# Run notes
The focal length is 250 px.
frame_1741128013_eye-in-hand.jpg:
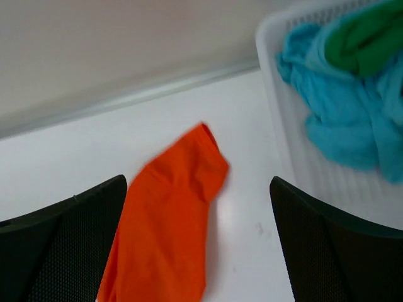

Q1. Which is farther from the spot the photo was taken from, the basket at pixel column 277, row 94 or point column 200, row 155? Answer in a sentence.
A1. The more distant is point column 200, row 155.

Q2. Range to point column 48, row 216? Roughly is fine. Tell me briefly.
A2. 84 mm or so.

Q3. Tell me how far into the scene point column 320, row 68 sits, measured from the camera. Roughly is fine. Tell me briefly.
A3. About 364 mm from the camera.

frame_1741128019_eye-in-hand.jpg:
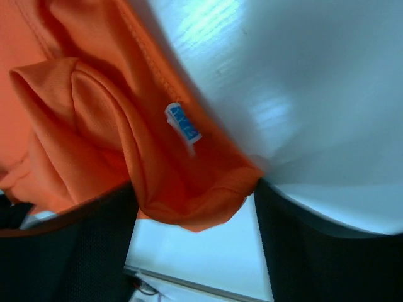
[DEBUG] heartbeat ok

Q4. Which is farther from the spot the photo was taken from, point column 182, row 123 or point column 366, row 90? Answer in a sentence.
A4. Point column 182, row 123 is the farther one.

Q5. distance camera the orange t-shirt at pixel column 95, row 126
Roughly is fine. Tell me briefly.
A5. About 146 mm from the camera.

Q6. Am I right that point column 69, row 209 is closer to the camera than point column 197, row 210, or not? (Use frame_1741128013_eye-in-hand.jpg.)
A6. yes

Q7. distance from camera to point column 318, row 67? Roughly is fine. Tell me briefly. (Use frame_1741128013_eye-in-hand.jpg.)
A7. 368 mm or so.

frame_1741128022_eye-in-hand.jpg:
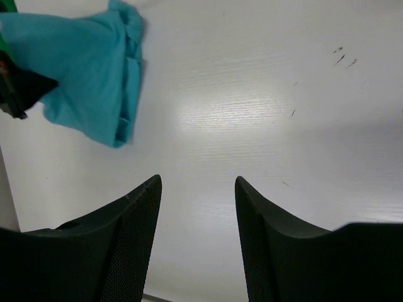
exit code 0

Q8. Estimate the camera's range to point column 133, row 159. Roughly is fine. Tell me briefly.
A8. 455 mm.

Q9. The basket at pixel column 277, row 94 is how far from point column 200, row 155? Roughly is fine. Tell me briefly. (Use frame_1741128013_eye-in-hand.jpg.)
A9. Best guess: 185 mm.

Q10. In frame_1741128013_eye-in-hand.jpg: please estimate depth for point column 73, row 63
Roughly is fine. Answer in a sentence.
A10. The camera is 403 mm from point column 73, row 63.

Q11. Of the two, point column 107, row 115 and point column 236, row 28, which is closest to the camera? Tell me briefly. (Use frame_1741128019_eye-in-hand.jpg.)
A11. Going with point column 236, row 28.

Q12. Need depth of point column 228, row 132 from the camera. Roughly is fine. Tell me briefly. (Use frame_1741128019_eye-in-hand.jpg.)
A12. About 132 mm from the camera.

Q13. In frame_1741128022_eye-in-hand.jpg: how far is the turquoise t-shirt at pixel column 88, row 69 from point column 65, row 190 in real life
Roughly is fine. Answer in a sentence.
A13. I'd say 302 mm.

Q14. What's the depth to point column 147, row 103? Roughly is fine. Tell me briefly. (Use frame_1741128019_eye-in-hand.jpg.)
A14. Somewhere near 132 mm.

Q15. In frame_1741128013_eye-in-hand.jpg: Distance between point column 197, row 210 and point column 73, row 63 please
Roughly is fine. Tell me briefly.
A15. approx 329 mm

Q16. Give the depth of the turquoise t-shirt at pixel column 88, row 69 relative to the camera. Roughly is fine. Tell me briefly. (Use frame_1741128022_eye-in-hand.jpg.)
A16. 412 mm, roughly.

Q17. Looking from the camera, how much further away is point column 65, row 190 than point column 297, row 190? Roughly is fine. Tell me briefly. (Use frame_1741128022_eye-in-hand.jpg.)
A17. 226 mm farther.

